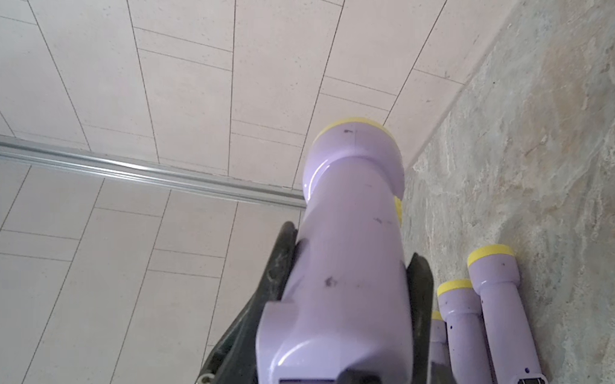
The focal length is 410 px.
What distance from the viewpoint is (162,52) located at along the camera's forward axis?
1.978ft

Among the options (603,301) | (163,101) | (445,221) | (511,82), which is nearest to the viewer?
(603,301)

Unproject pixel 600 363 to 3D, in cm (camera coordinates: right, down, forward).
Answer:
(20.9, 11.5, 26.4)

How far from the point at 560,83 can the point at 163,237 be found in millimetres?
727

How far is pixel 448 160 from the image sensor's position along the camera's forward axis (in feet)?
1.880

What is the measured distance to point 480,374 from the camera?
0.382 metres

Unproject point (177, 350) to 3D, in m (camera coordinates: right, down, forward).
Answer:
(-0.207, 0.246, 0.775)

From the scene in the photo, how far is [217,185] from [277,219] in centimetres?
13.7

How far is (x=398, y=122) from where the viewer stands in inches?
25.19

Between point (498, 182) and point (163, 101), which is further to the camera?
point (163, 101)

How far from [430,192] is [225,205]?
0.442m

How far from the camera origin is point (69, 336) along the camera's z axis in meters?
0.762

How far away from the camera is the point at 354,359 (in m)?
0.094

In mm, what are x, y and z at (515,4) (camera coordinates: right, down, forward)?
(250, -211, 434)

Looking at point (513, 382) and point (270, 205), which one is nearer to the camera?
point (513, 382)

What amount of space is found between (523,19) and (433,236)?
310 mm

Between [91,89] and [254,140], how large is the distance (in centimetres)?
24.8

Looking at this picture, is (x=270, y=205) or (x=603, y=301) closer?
(x=603, y=301)

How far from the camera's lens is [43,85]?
2.296ft

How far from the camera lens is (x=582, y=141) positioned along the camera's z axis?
0.302 m

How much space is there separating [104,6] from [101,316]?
47.2 centimetres

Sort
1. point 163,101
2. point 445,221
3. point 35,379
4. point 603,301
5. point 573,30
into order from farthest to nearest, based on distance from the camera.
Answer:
point 35,379 > point 163,101 > point 445,221 > point 573,30 > point 603,301

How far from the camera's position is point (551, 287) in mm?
323
